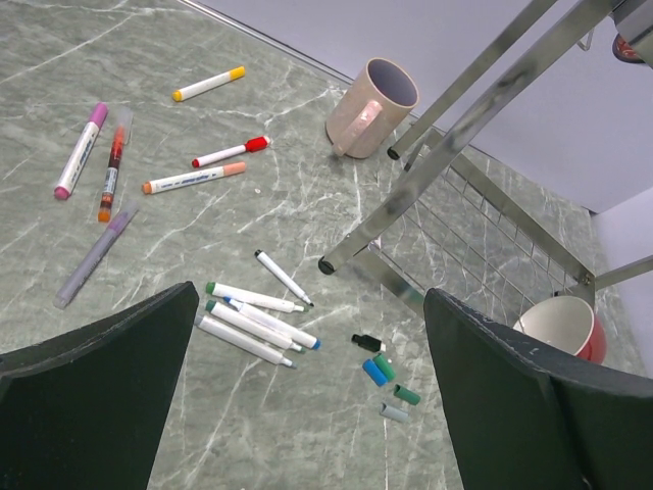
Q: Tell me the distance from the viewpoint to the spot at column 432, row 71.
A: 682 mm
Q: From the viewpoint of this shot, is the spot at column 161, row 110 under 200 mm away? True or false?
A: false
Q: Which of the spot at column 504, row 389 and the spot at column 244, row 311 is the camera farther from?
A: the spot at column 244, row 311
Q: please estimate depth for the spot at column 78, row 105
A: 422 mm
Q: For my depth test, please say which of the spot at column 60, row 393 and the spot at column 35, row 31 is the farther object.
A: the spot at column 35, row 31
